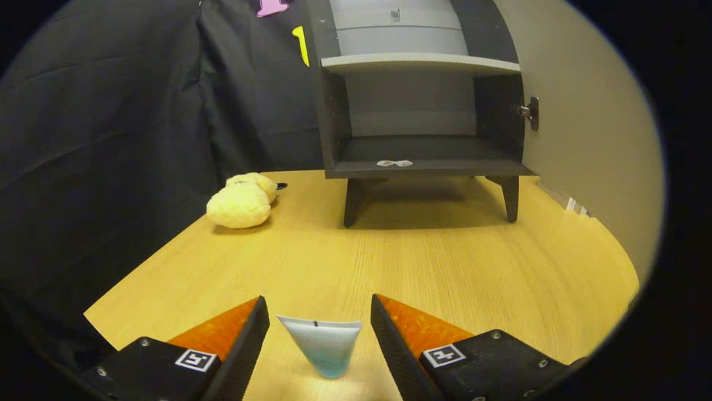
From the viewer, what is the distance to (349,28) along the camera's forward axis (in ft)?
1.557

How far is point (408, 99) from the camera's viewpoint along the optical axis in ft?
1.793

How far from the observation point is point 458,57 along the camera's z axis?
0.934ft

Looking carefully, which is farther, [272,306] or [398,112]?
[398,112]

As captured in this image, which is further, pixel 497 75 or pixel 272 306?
pixel 497 75

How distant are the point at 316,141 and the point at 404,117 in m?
0.386

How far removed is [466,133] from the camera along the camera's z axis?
576 mm

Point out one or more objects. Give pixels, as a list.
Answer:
- dark cabinet [416, 75]
- black cloth wall [104, 133]
- dark bottom shelf [431, 151]
- metal hinge [530, 112]
- yellow plush toy [242, 201]
- wooden table [431, 256]

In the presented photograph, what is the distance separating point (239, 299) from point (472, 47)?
30.73 inches

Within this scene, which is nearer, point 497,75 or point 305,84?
point 497,75

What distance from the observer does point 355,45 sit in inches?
19.71

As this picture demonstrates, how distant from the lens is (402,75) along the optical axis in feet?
1.676

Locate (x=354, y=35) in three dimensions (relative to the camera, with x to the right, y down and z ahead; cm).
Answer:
(1.9, -50.1, 48.4)

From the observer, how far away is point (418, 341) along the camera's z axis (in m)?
0.081

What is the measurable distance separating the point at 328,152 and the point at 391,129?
31.7cm

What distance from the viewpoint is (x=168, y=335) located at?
17.8 cm

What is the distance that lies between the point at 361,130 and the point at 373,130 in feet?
0.100

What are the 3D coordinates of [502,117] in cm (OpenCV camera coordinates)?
(32.5, -19.9, 41.2)
